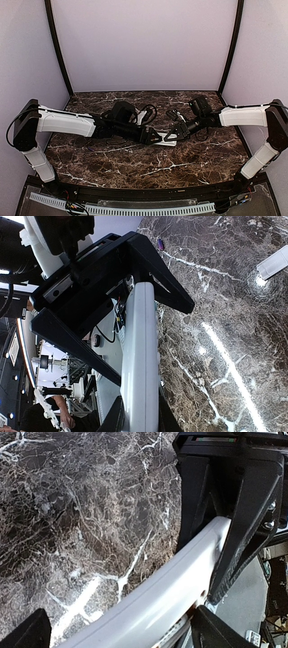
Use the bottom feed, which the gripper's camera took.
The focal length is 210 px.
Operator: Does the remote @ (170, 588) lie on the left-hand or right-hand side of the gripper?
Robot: right
